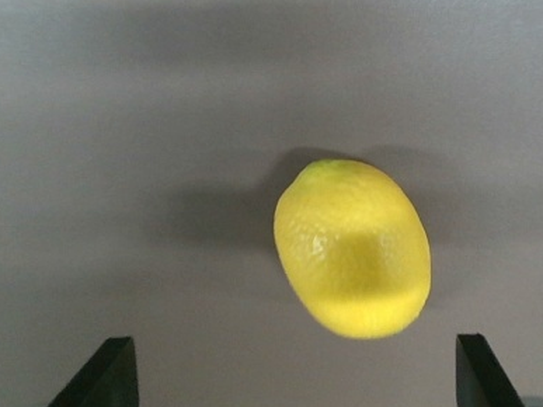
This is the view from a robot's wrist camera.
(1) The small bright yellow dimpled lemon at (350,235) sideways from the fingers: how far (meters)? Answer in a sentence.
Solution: Seen from the wrist camera, the small bright yellow dimpled lemon at (350,235) is offset from the fingertips by 0.018 m right.
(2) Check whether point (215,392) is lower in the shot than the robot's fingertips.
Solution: Yes.
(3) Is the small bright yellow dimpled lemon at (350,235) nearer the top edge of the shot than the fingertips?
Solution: Yes.
